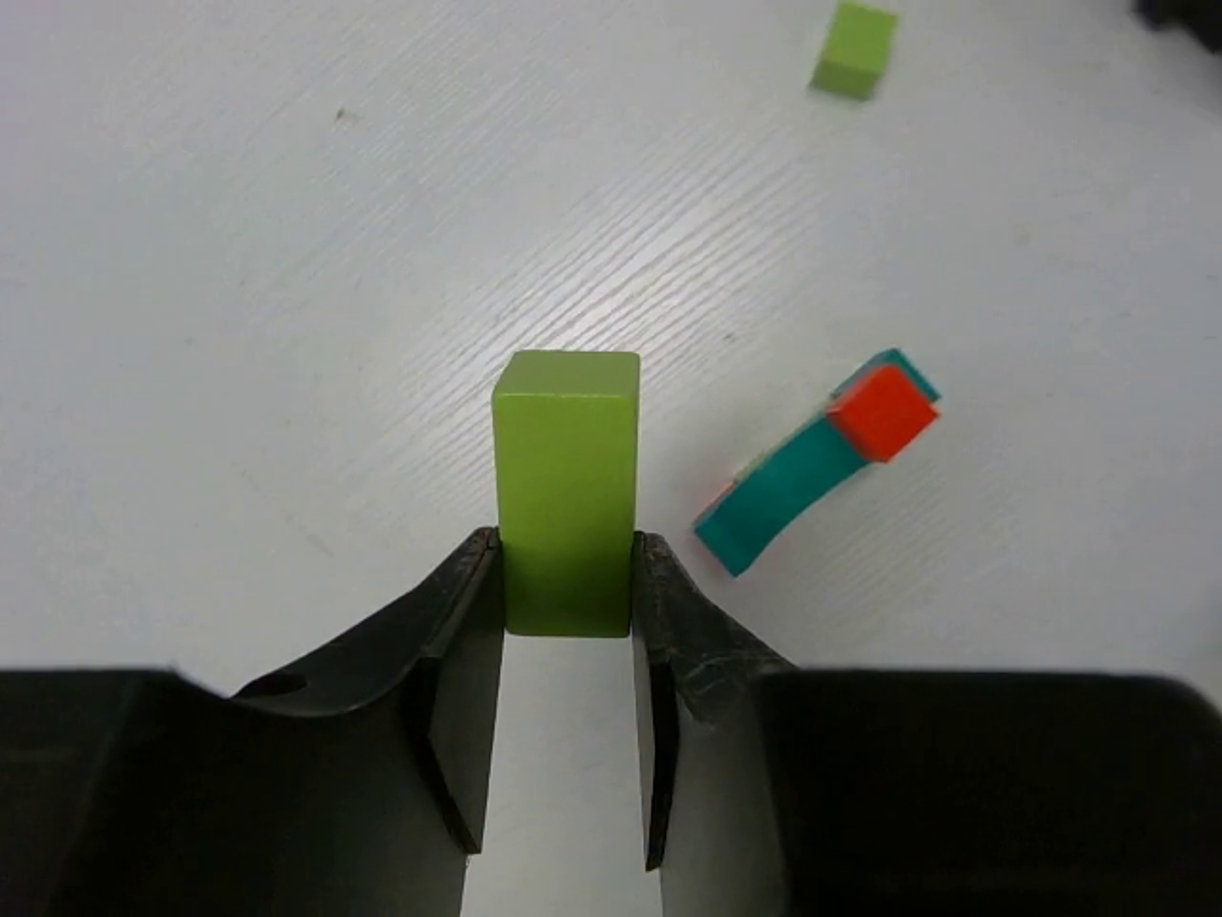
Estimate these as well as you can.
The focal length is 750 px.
[request] If you number the objects in this photo along a horizontal line so that the long teal block seen at (816, 457) gets a smaller number than the lime green block seen at (566, 405), do you start counting from the right or left?
[reply] right
[request] Would shifting the lime green block seen at (566, 405) to the left, in the camera's view, reduce its clearance from the long teal block seen at (816, 457)?
[reply] no
[request] Using a camera frame where z increases straight out from the lens, is the z value of the long teal block seen at (816, 457) larger than that of the lime green block seen at (566, 405)?
[reply] yes
[request] Towing the lime green block seen at (566, 405) and the long teal block seen at (816, 457) away from the lens together, is the long teal block seen at (816, 457) the trailing one?
[reply] no
